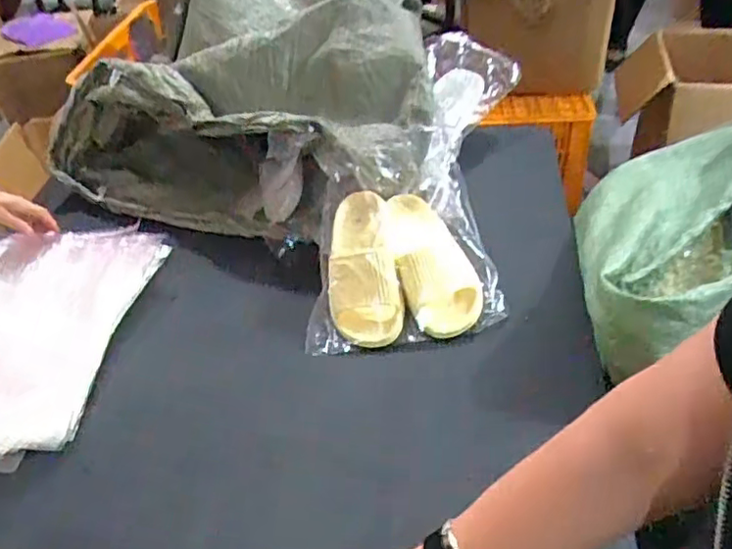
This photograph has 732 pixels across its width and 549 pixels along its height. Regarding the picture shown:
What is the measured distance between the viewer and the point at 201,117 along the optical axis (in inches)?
37.11

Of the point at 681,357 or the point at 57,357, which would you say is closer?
the point at 681,357

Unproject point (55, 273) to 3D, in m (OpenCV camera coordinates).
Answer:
(-0.489, -0.002, 0.950)

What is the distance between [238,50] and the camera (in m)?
1.000

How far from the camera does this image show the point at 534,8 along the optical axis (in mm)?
1931

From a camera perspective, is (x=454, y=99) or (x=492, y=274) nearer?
(x=492, y=274)

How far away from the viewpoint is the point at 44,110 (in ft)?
7.849

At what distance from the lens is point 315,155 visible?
89.6 cm

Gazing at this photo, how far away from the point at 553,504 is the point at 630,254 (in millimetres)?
465

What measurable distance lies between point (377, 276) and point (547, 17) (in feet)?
5.010

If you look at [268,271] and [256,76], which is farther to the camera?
[256,76]

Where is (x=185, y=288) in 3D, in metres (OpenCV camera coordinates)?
(-0.277, 0.022, 0.927)

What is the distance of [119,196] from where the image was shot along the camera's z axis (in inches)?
45.29

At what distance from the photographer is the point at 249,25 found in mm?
1095

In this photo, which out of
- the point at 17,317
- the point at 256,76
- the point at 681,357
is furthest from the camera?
the point at 256,76

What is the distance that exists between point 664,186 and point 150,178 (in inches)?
35.52

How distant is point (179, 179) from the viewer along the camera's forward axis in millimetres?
1093

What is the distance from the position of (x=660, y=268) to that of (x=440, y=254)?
0.969ft

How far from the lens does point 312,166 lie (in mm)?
911

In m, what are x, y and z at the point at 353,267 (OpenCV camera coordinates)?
(-0.017, -0.010, 0.825)

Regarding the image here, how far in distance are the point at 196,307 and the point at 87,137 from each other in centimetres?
43.6

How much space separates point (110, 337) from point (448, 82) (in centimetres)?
74.8

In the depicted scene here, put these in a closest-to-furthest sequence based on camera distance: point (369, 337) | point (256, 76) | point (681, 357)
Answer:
point (681, 357) < point (369, 337) < point (256, 76)
